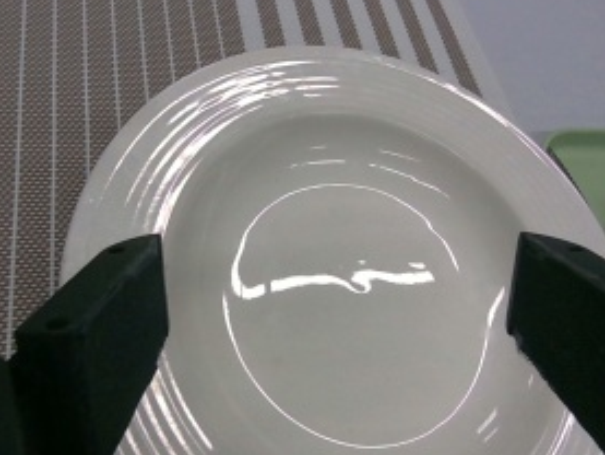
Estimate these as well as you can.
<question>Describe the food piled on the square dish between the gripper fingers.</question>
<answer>The dish is actually round, and there is no food on it.</answer>
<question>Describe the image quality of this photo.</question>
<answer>Slightly soft and grainy, with bright reflections</answer>
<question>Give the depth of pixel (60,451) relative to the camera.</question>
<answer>~0.064 m.</answer>
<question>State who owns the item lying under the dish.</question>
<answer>Can't tell from the photo</answer>
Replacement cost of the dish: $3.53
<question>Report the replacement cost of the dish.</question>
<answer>$3.53</answer>
